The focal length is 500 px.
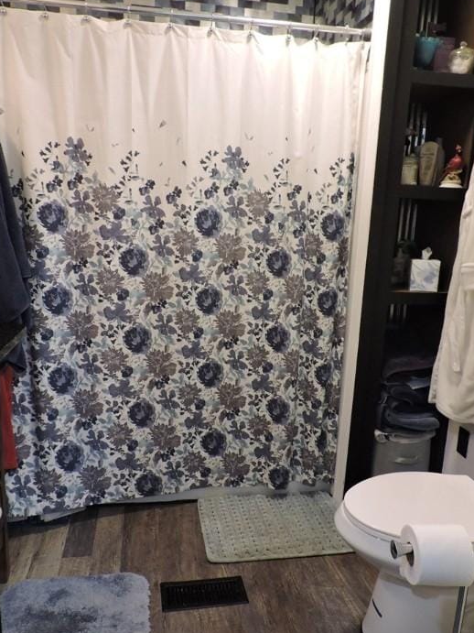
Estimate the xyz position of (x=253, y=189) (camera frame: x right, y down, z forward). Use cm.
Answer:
(7, -52, 203)

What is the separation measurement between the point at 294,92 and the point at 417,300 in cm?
97

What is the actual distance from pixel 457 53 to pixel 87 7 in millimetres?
1358

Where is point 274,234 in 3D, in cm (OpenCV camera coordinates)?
(15, -34, 208)

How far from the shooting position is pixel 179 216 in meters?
1.99

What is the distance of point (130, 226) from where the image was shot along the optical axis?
1.95 metres

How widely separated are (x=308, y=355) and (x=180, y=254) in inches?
28.4

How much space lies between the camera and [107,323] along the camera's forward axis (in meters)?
2.00

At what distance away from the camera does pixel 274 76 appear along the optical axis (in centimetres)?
197

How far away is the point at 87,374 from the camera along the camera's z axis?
2025 millimetres

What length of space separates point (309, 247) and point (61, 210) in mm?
1008

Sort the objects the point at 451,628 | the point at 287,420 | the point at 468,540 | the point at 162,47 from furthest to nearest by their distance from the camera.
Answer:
the point at 287,420, the point at 162,47, the point at 451,628, the point at 468,540

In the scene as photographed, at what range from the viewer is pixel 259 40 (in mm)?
1929

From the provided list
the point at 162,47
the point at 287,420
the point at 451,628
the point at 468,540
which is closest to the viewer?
the point at 468,540

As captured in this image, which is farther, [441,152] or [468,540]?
[441,152]

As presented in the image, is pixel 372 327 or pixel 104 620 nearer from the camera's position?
pixel 104 620

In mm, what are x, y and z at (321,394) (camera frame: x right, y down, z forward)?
(379, 349, 2219)

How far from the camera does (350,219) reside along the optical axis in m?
2.11

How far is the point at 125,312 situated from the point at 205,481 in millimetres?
856

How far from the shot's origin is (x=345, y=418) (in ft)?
7.07

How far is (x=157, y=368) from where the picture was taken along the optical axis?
2.09 metres

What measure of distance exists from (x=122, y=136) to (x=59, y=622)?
168cm

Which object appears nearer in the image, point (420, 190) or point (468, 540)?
point (468, 540)
